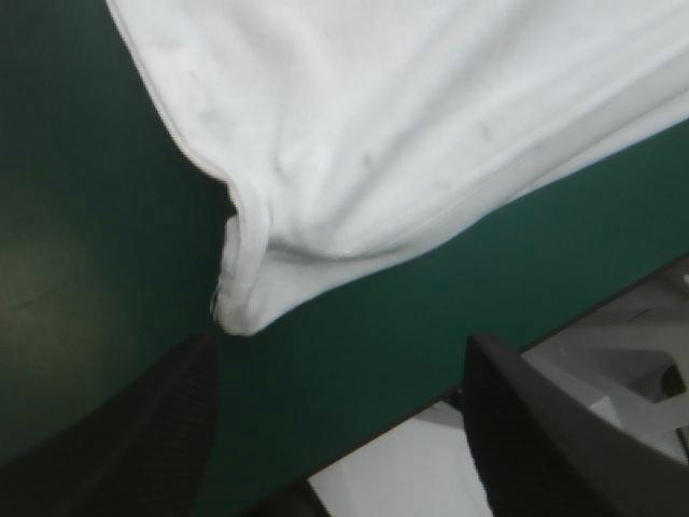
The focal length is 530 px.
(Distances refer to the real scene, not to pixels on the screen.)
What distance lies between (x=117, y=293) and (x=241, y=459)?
7.6 cm

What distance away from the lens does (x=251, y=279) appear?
0.542ft

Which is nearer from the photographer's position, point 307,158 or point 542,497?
point 542,497

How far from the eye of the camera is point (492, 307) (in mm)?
206

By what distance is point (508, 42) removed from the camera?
0.628 feet

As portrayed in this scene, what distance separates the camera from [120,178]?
0.174 metres

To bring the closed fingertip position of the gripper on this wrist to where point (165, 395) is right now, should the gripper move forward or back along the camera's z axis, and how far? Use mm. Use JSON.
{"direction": "back", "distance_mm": 31}

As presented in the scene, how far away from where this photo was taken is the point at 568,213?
0.682 feet

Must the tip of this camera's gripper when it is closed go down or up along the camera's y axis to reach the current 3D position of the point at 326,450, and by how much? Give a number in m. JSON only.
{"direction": "down", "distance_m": 0.051}

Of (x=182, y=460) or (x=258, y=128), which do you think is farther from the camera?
(x=258, y=128)

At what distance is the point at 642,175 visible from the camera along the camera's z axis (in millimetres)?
212

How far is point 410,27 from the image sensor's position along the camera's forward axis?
0.605 feet

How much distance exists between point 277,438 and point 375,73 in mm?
136

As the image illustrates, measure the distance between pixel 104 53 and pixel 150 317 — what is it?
8.7 centimetres

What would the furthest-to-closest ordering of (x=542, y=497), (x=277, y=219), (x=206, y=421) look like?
(x=277, y=219) > (x=206, y=421) > (x=542, y=497)

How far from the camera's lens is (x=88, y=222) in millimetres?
174

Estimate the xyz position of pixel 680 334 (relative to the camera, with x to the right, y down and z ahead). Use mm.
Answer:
(204, 62, 322)

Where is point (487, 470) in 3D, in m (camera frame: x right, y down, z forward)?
(0.029, 0.047, 0.105)

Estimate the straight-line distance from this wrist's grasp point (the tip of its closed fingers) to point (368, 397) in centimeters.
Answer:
8.8

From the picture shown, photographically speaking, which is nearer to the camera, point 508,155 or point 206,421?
point 206,421

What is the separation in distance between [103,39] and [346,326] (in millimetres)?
125

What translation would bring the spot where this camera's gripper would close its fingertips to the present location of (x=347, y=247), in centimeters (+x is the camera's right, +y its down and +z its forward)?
(0.1, -2.6, 5.7)

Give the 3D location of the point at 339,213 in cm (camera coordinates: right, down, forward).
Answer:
(0.0, -0.6, 17.5)

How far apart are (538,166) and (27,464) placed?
18.0 cm

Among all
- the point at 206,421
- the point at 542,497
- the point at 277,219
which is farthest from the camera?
the point at 277,219

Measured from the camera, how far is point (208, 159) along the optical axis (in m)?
0.168

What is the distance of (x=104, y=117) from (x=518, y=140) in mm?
141
